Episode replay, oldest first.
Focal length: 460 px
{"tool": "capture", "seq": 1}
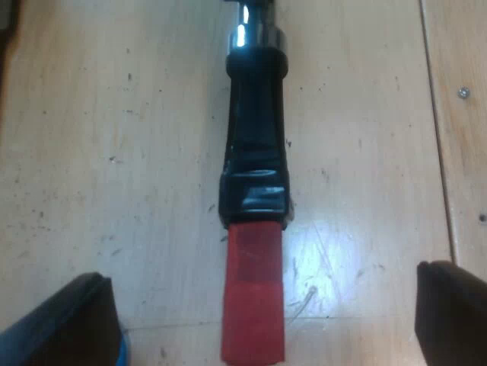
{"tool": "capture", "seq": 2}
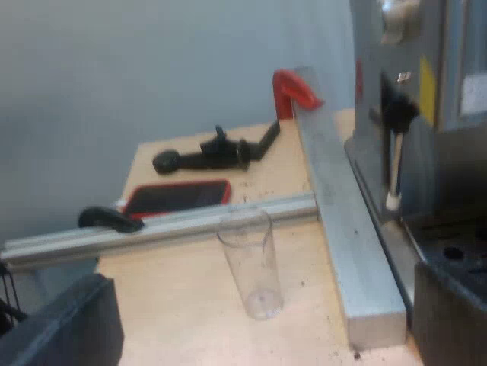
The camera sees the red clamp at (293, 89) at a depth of 722 mm.
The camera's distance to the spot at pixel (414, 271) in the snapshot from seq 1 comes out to 236 mm.
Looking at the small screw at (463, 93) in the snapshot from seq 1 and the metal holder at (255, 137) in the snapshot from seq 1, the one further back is the small screw.
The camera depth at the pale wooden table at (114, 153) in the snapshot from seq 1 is 268 mm.
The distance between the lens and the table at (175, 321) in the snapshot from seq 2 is 490 mm.
